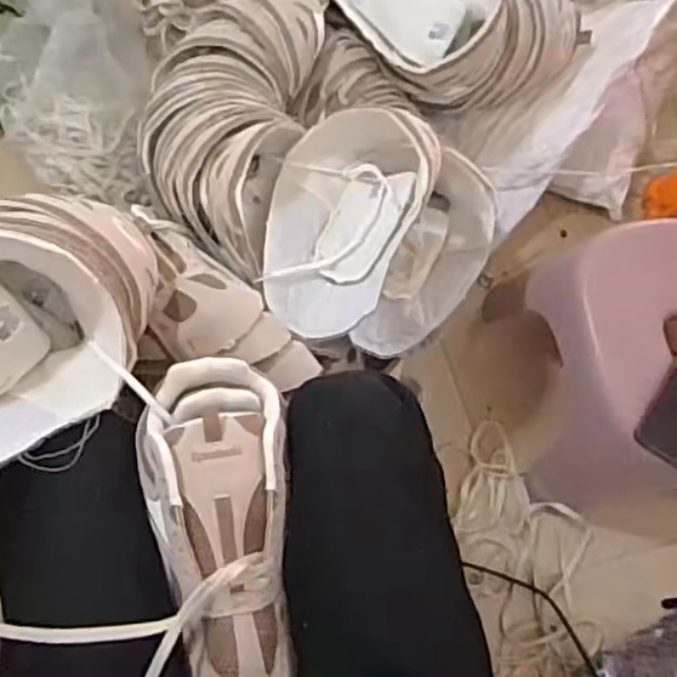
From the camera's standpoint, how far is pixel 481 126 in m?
1.018

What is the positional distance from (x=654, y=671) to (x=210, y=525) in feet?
1.984

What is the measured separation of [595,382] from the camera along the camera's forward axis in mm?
808

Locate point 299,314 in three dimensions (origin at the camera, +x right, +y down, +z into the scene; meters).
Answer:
(-0.045, -0.021, 0.707)

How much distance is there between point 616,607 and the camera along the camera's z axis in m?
0.914

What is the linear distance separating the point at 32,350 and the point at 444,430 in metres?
0.532

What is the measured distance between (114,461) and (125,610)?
4.13 inches

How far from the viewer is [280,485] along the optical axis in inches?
19.87

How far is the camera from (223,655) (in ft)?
1.547

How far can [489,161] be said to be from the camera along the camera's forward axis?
101.8 centimetres

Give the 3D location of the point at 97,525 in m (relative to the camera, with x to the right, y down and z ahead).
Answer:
(-0.174, 0.134, 0.494)

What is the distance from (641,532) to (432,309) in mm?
406

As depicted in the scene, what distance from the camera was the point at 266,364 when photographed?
23.76 inches

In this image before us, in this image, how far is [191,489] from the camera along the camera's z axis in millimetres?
481

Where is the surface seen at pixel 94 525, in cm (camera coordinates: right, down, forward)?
(-17.7, 13.4, 49.2)

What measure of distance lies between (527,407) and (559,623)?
0.840ft

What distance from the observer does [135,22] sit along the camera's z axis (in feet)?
3.281

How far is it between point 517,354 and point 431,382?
0.122 metres
